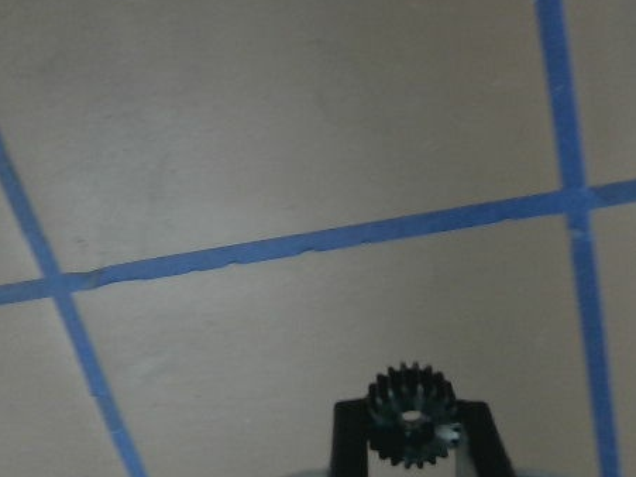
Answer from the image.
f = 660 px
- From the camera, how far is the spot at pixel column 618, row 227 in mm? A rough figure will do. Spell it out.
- Two hundred sixty-six millimetres
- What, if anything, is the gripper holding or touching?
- It appears to be holding a dark, toothed wheel that looks like a gear.
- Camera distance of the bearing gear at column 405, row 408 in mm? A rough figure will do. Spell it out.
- One hundred forty-seven millimetres
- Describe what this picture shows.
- A gripper with a dark gear-like part between its jaws is above a plain greyish-tan surface marked with crossing blue lines.
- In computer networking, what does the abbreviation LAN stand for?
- Local area network
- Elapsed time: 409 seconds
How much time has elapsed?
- 409 seconds
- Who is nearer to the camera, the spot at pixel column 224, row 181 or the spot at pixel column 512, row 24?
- The spot at pixel column 512, row 24
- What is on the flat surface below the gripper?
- Blue lines that look like tape cross each other on the surface.
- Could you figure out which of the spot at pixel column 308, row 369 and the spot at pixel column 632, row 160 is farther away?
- The spot at pixel column 308, row 369
